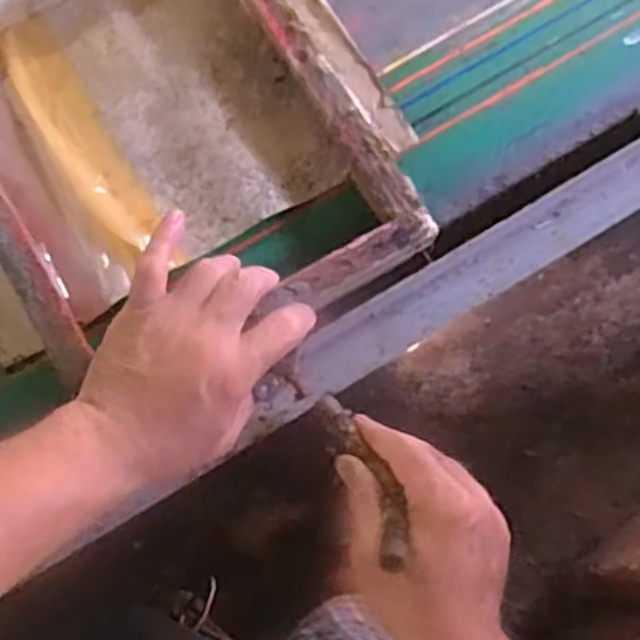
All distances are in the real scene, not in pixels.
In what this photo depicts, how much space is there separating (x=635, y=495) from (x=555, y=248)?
0.994 m

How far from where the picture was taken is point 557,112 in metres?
0.617

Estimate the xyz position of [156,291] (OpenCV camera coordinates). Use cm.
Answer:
(-9.8, -1.7, 45.7)

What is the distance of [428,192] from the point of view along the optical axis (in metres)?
0.588

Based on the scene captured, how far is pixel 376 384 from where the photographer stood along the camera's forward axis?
1487mm

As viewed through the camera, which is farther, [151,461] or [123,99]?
[123,99]

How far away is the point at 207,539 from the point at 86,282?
0.951 metres

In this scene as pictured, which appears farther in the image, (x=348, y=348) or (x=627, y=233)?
(x=627, y=233)

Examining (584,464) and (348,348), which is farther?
(584,464)

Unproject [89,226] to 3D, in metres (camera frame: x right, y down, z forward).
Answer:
(-0.165, -0.067, 0.542)

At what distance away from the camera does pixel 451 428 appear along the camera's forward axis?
1.490 metres

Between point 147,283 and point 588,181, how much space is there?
1.127 ft

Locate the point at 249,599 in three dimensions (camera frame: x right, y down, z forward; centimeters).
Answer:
(-13.1, 51.6, 141.0)

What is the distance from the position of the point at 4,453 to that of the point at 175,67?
333 mm

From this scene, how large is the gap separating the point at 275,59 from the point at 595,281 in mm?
1144

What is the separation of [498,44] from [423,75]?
65 millimetres

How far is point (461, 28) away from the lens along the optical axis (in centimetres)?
62.4

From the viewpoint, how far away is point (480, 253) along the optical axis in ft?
1.902

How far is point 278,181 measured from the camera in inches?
22.28

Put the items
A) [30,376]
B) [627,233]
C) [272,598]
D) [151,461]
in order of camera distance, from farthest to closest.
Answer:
[627,233], [272,598], [30,376], [151,461]

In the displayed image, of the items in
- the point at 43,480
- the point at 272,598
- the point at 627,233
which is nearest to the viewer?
the point at 43,480

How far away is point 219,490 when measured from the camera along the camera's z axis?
4.563 feet

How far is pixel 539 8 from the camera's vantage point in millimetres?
632
